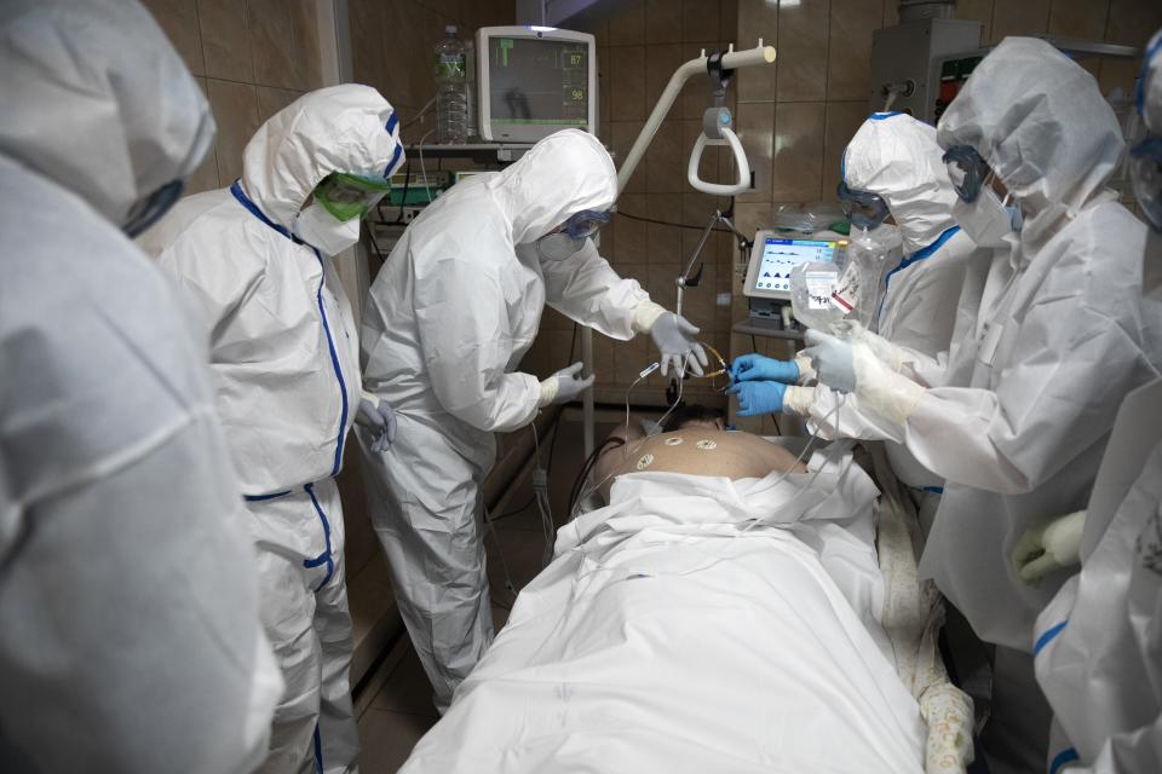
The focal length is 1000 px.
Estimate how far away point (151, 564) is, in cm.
91.8
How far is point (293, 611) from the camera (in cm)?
190.4
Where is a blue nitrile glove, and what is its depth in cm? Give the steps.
Pixel: (763, 369)
Endpoints: (730, 367), (798, 371)
Size in pixels = sqrt((798 - 730)^2 + (371 - 367)^2) = 68 px
Real size: about 15.1 cm
Distance from the camera = focal length * real size / size in pixels = 1000 * 15.1 / 68 = 222.1 cm
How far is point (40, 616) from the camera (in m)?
0.902
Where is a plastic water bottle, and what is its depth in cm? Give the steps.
Pixel: (452, 88)
Endpoints: (449, 24), (454, 143)
Size in pixels = sqrt((454 - 449)^2 + (143 - 24)^2) = 119 px
Real size: about 33.7 cm
Distance from the camera = focal length * real size / size in pixels = 1000 * 33.7 / 119 = 283.2 cm
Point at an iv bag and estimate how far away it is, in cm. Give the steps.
Pixel: (844, 284)
Endpoints: (799, 321), (897, 235)
Size in pixels = sqrt((897 - 799)^2 + (321 - 235)^2) = 130 px
Real size: about 26.8 cm
Distance from the camera = focal length * real size / size in pixels = 1000 * 26.8 / 130 = 206.2 cm
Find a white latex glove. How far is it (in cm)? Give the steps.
Pixel: (1048, 547)
Endpoints: (1017, 570), (1085, 521)
Size in pixels = sqrt((1085 - 1017)^2 + (570 - 521)^2) = 84 px
Real size: about 12.6 cm
Distance from the camera = focal length * real size / size in pixels = 1000 * 12.6 / 84 = 150.0 cm
